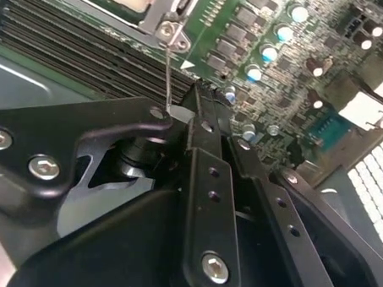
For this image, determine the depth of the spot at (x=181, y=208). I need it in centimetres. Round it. Approximately 8 cm
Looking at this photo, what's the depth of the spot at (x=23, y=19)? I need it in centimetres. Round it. Approximately 18 cm
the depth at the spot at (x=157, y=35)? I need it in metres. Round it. Approximately 0.19 m
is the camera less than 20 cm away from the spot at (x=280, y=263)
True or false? True
